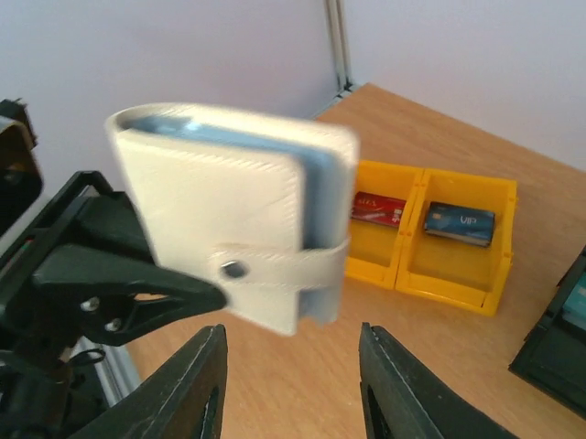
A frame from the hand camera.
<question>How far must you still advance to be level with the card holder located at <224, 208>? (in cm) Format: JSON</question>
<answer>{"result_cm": 4.3}</answer>
